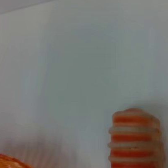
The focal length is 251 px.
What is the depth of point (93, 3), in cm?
39.0
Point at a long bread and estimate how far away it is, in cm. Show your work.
Position in the image: (136, 152)
Opposite edges: (110, 151), (164, 147)
Apparent span = sqrt((164 - 110)^2 + (151 - 147)^2) = 54 px
Physical span ≈ 6.1 cm
Depth = focal length * physical span / apparent span = 251 * 6.1 / 54 = 28.4 cm
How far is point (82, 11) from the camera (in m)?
0.397
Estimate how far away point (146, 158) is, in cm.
26.0
